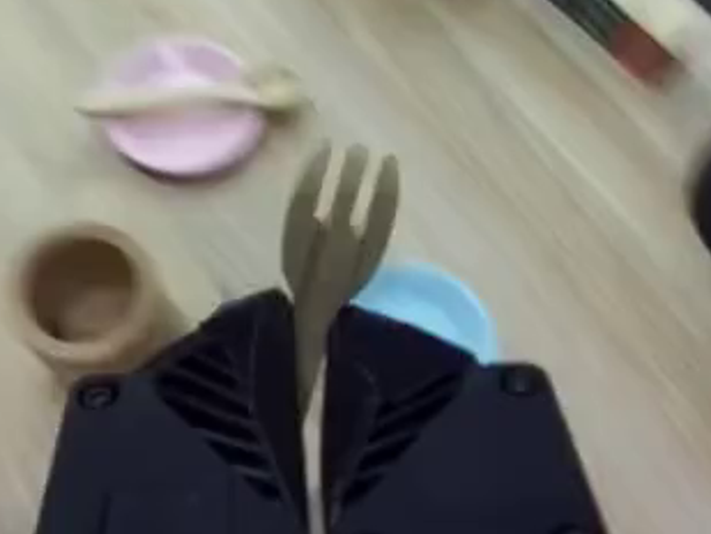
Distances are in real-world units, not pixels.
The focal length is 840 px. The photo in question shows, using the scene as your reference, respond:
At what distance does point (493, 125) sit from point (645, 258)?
10.0cm

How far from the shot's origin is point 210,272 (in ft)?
1.28

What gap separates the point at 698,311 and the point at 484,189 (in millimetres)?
115

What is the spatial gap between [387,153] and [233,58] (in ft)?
0.30

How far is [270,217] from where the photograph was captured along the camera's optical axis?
40.4 centimetres

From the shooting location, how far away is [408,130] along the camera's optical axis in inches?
16.96

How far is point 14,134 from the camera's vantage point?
0.41 metres

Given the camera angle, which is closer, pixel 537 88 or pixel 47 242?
pixel 47 242

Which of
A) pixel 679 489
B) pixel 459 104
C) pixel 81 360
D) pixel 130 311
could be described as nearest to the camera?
pixel 81 360

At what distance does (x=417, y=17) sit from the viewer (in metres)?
0.46

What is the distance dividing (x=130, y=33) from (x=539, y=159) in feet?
0.73

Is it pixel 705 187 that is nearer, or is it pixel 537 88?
pixel 705 187

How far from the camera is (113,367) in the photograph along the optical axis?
0.33 m

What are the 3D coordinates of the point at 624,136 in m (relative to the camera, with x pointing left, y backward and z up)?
(-0.138, -0.442, 0.068)

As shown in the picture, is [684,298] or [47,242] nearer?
[47,242]

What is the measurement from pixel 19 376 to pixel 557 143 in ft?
0.93

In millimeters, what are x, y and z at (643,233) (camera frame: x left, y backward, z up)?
(-140, -420, 17)

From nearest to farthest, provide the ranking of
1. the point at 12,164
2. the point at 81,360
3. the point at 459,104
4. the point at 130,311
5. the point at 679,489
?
the point at 81,360 → the point at 130,311 → the point at 679,489 → the point at 12,164 → the point at 459,104

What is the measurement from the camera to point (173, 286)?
38.5 cm

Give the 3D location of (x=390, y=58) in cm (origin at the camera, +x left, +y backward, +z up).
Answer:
(-1.8, -44.7, 11.1)

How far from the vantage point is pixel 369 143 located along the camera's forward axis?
42.6 centimetres

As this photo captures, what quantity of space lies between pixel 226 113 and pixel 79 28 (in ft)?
0.32

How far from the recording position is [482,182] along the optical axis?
1.387 feet
